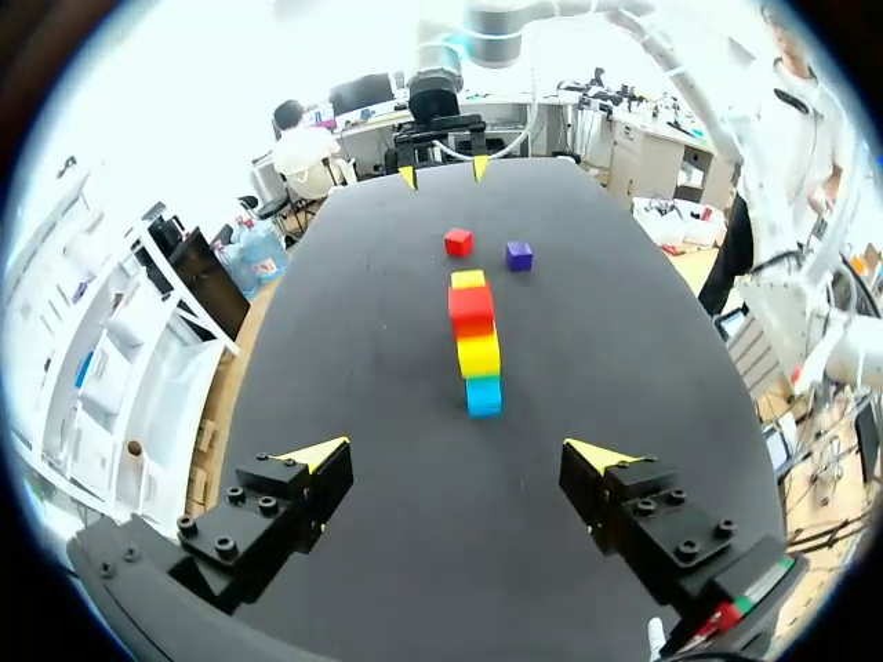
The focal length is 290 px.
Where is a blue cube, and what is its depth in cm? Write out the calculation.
Location: (483, 389)
Edge pixels: (466, 398), (501, 395)
Size in the image = √((501 - 466)² + (398 - 395)²) = 35 px
Physical size ≈ 3.1 cm
Distance from the camera = focal length × physical size / size in the image = 290 × 3.1 / 35 = 25.7 cm
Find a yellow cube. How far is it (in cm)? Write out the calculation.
Location: (476, 352)
Edge pixels: (458, 358), (499, 351)
Size in the image = √((499 - 458)² + (358 - 351)²) = 42 px
Physical size ≈ 3.1 cm
Distance from the camera = focal length × physical size / size in the image = 290 × 3.1 / 42 = 21.4 cm
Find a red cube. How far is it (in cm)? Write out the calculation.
Location: (471, 304)
Edge pixels: (468, 289), (474, 336)
Size in the image = √((474 - 468)² + (336 - 289)²) = 47 px
Physical size ≈ 3.4 cm
Distance from the camera = focal length × physical size / size in the image = 290 × 3.4 / 47 = 21.0 cm
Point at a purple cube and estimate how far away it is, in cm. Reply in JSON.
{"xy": [519, 255], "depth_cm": 37.3}
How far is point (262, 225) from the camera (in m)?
1.611
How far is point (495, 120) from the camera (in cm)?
220.5
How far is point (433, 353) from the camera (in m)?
0.328
